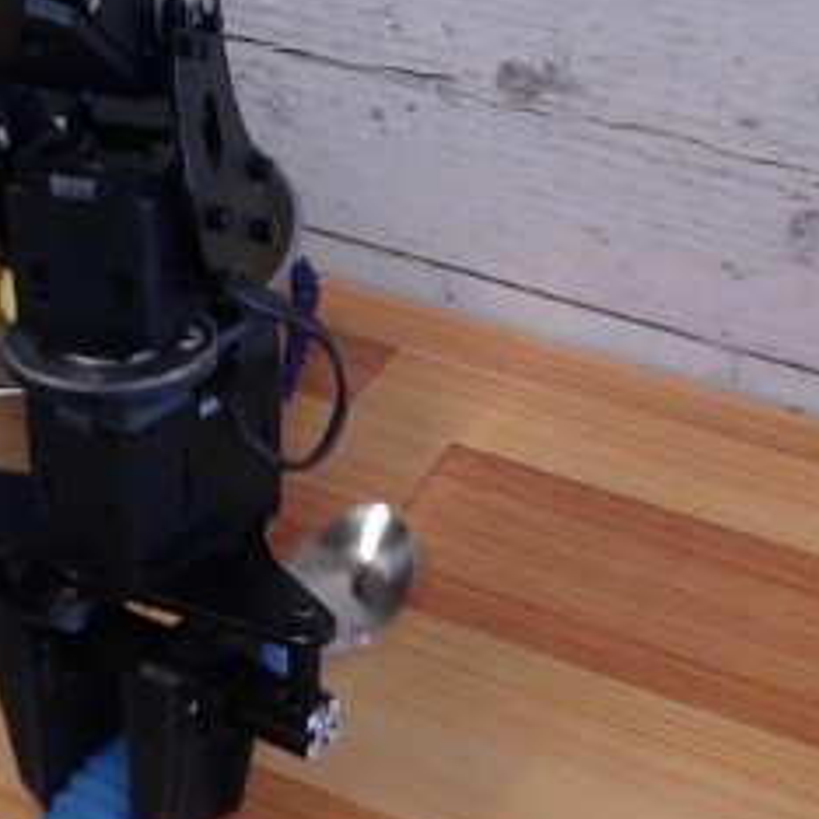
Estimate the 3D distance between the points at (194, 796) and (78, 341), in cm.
9.6
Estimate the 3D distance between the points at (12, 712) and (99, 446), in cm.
7.5
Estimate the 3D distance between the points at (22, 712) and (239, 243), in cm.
11.1
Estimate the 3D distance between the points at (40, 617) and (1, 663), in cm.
1.5
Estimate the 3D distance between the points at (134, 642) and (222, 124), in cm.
10.5
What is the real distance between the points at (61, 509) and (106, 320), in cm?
4.4
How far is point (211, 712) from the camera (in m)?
0.419
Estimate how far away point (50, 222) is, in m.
0.376
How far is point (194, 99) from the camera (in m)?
0.360
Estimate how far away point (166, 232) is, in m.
0.379
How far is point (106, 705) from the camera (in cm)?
45.9
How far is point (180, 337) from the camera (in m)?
0.395
